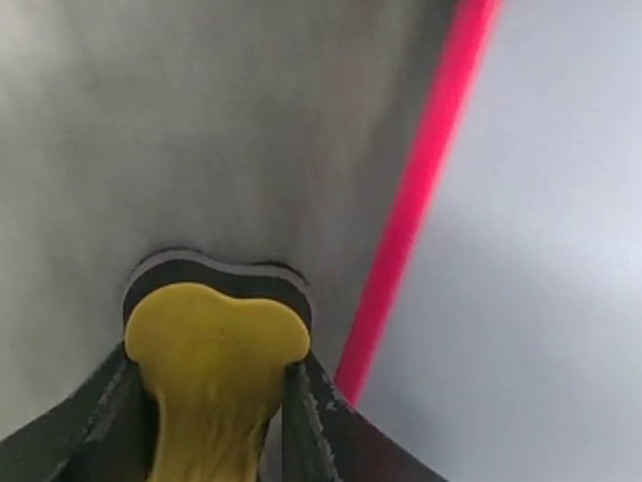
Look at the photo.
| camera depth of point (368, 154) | 15 cm |
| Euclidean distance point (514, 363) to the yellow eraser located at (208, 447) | 8 cm |
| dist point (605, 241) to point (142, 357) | 11 cm |
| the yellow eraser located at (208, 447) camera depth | 13 cm |
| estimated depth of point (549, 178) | 16 cm |
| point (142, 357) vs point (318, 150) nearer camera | point (142, 357) |
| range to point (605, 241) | 17 cm |
